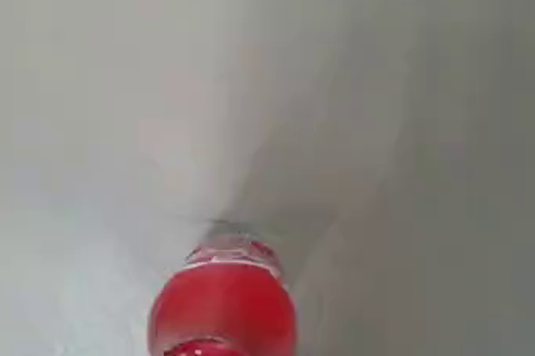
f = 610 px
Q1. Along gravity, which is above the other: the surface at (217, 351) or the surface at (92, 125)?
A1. surface at (217, 351)

